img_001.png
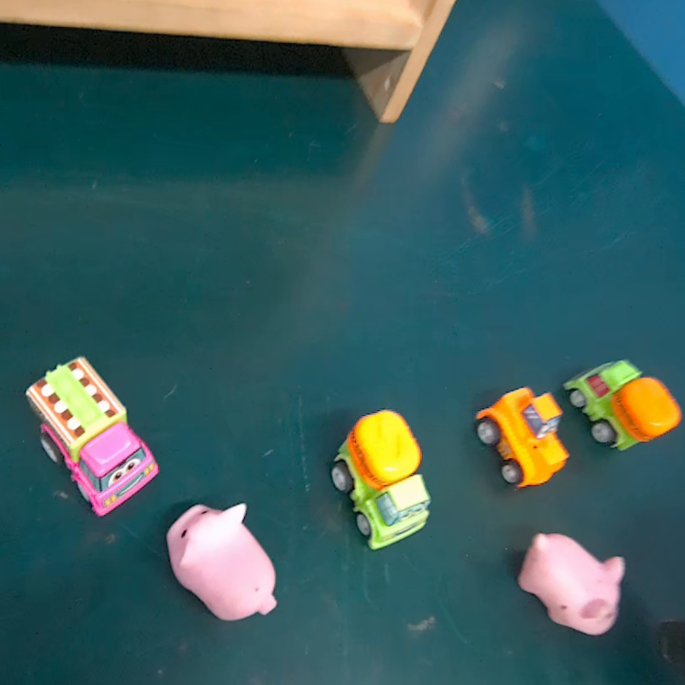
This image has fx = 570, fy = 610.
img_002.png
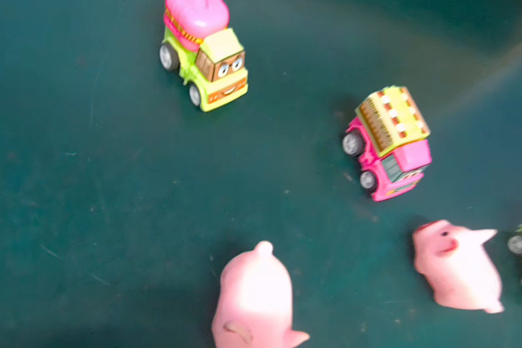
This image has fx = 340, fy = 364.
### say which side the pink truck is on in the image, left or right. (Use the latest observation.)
right

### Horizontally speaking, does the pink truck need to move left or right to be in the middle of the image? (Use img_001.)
right

